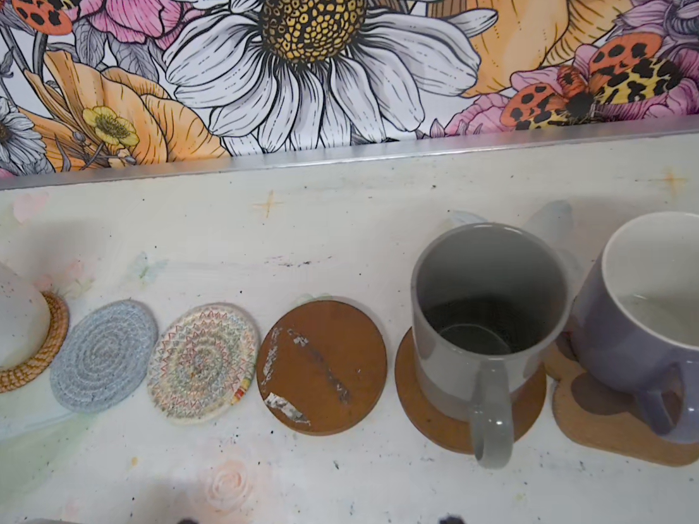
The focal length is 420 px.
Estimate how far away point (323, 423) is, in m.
0.33
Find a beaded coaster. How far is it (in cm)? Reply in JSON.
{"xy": [201, 364], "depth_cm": 38.0}
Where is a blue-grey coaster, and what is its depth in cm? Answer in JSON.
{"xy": [103, 354], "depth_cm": 40.7}
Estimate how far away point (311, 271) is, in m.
0.41
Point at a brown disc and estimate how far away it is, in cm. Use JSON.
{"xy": [322, 367], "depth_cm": 34.9}
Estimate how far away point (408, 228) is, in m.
0.41
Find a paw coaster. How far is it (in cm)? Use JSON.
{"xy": [628, 435], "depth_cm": 28.7}
